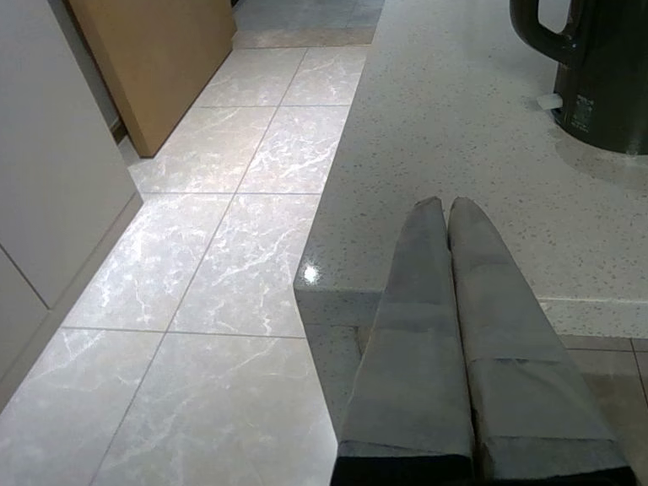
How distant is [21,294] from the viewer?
1285 millimetres

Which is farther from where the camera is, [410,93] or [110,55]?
[110,55]

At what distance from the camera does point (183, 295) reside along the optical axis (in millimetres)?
1350

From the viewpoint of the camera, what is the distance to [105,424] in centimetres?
113.9

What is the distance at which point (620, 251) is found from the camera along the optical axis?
317 mm

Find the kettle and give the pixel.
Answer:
[647,37]

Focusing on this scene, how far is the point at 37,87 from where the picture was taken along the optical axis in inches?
52.48

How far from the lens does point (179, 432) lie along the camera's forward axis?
109.3cm

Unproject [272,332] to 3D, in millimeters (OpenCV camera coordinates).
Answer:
(-107, 195, 1222)

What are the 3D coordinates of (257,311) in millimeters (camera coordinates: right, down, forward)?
(-145, 156, 1270)

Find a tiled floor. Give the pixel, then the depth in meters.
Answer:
(208, 224), 1.524 meters

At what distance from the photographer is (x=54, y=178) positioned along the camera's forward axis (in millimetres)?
1380

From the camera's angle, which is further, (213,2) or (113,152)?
(213,2)

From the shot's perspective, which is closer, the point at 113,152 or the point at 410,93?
the point at 410,93

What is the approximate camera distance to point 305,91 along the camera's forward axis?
195.3 centimetres

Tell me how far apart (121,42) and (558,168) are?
1622 millimetres

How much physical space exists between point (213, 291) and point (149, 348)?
0.189 meters

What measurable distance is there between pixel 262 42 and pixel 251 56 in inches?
4.29

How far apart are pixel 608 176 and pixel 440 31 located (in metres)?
0.275
